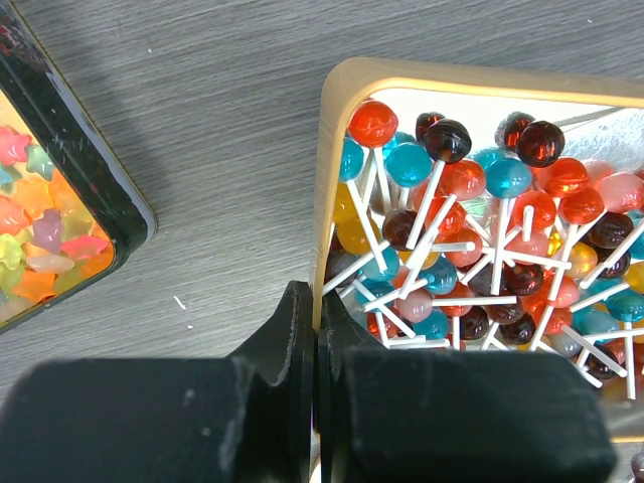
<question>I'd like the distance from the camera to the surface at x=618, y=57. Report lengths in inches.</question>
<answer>roughly 9.1in</answer>
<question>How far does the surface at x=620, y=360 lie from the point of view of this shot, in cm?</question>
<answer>roughly 16.6cm</answer>
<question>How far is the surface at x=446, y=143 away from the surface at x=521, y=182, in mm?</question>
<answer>roughly 33mm</answer>
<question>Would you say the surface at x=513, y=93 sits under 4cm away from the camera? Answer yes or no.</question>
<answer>no</answer>
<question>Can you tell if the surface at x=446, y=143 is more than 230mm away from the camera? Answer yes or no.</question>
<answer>no</answer>
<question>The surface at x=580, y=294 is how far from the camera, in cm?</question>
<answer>roughly 15.5cm</answer>
